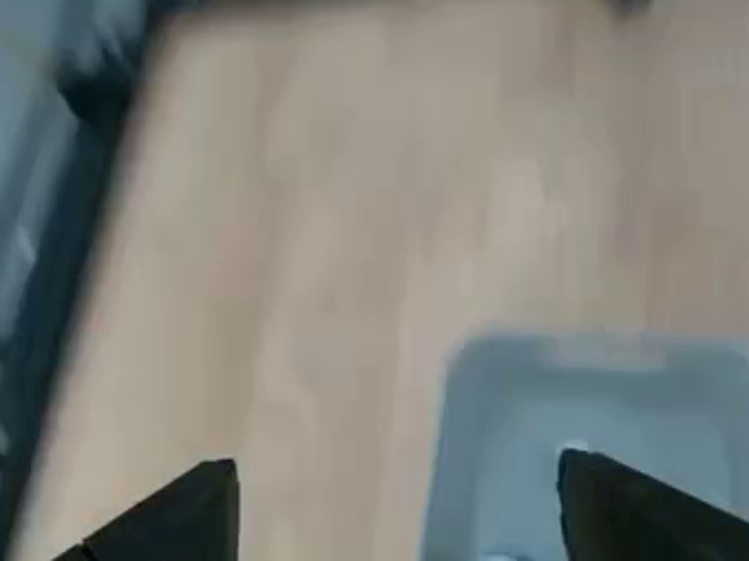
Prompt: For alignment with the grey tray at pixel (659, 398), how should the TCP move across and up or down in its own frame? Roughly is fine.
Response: right: 160 mm and down: 95 mm

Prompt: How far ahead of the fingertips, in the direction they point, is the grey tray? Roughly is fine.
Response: ~241 mm

